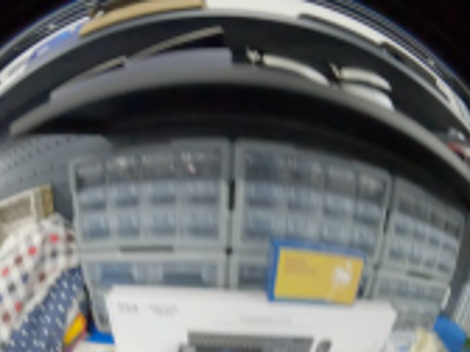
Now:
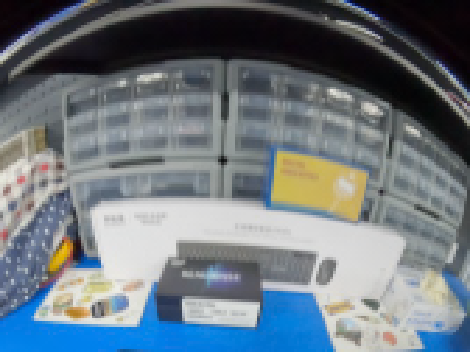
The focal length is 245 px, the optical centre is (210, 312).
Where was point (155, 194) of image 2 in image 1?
[165, 282]
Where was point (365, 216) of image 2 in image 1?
[359, 294]
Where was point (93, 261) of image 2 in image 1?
[106, 336]
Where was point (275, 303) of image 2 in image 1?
out of view
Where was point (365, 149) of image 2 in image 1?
[362, 227]
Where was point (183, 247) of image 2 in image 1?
[193, 336]
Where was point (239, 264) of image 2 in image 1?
[244, 350]
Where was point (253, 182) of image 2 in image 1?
[257, 272]
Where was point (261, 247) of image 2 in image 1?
[264, 335]
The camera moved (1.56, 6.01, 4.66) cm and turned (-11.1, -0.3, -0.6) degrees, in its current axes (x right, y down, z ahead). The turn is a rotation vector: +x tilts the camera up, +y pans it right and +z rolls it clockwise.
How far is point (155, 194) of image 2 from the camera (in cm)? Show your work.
Same point in image 1: (165, 282)
Lens distortion: too large to triangulate
Estimated depth ≈ 37.8 cm
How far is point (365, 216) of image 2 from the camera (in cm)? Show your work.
Same point in image 1: (359, 294)
Lens distortion: too large to triangulate
Estimated depth ≈ 35.7 cm
